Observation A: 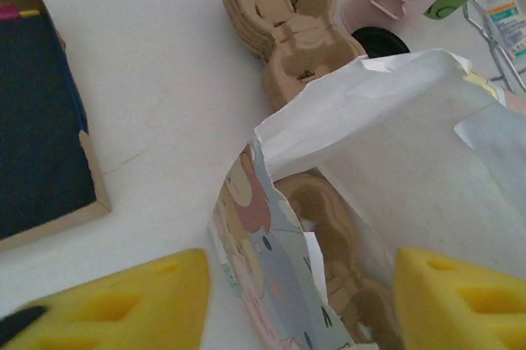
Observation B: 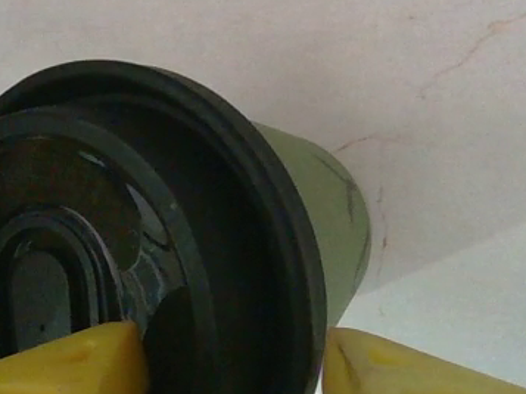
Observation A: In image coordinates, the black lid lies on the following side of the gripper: right.
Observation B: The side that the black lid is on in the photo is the left.
